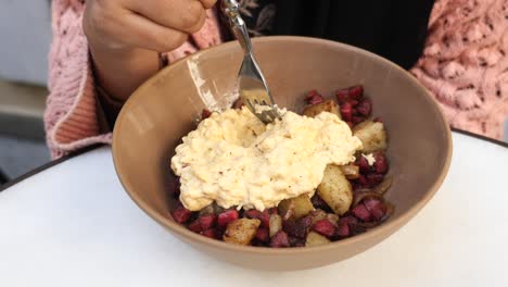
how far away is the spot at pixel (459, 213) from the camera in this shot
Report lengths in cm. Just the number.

51.3

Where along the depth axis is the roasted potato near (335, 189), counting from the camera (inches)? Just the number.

19.5

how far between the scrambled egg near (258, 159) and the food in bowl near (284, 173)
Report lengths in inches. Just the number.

0.9

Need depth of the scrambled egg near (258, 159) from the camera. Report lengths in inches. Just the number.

19.6

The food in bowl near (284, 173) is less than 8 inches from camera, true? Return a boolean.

False

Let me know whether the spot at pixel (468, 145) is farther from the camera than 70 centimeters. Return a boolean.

False

